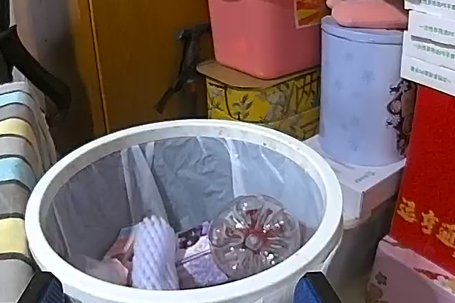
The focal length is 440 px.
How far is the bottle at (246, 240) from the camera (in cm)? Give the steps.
Physical size: about 5.6 cm
Opposite edges: (217, 266), (284, 208)
Size in pixels = sqrt((284 - 217)^2 + (266 - 208)^2) = 89 px
Distance = focal length * physical size / size in pixels = 440 * 5.6 / 89 = 27.7 cm
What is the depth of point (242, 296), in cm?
22.7
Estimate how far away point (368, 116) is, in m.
0.697
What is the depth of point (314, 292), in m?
0.103
